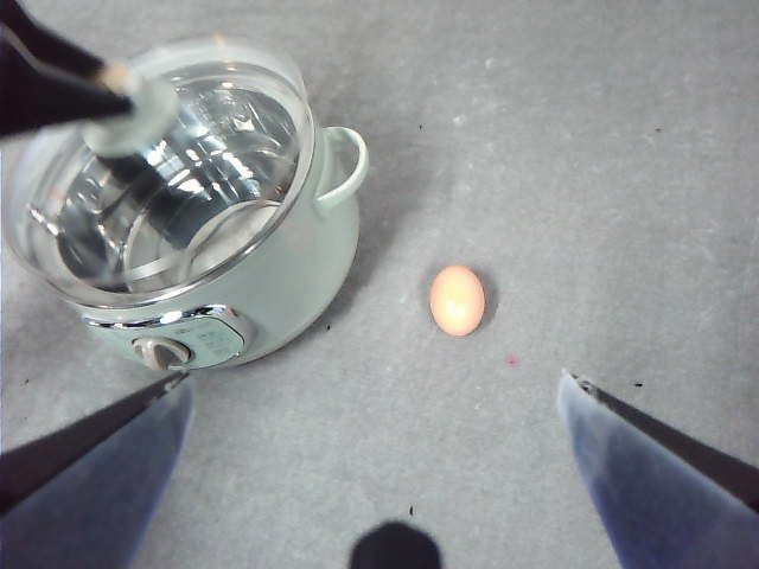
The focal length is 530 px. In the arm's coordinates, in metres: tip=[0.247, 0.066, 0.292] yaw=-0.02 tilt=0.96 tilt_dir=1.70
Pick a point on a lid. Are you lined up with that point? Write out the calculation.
Lid: at (122, 224)
Spot straight below the gripper: (469, 542)
Error right in the picture ~ -0.268 m
Error up in the picture ~ 0.239 m
Picture right, in the arm's axes = (cos(yaw), sin(yaw)) = (cos(-0.02), sin(-0.02)) = (1.000, -0.020)
Picture up, in the arm's axes = (-sin(yaw), cos(yaw)) = (0.020, 1.000)
Move = error right * picture right + error up * picture up = -0.268 * (1.000, -0.020) + 0.239 * (0.020, 1.000) = (-0.263, 0.244) m
Target = tip + move = (0.247, 0.066) + (-0.263, 0.244) = (-0.016, 0.310) m
Distance to move = sqrt((-0.263)**2 + 0.244**2) = 0.359 m
Lined up (within 0.02 m)? 0.359 >= 0.02, so no
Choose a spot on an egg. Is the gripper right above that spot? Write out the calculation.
Egg: at (457, 295)
Spot straight below the gripper: (469, 542)
Error right in the picture ~ 0.008 m (measured parallel to the ground, though from here the point appears left of the landing spot)
Error up in the picture ~ 0.163 m
Picture right, in the arm's axes = (cos(yaw), sin(yaw)) = (cos(-0.02), sin(-0.02)) = (1.000, -0.020)
Picture up, in the arm's axes = (-sin(yaw), cos(yaw)) = (0.020, 1.000)
Move = error right * picture right + error up * picture up = 0.008 * (1.000, -0.020) + 0.163 * (0.020, 1.000) = (0.011, 0.163) m
Target = tip + move = (0.247, 0.066) + (0.011, 0.163) = (0.258, 0.229) m
Distance to move = sqrt(0.011**2 + 0.163**2) = 0.163 m
Lined up (within 0.02 m)? 0.163 >= 0.02, so no
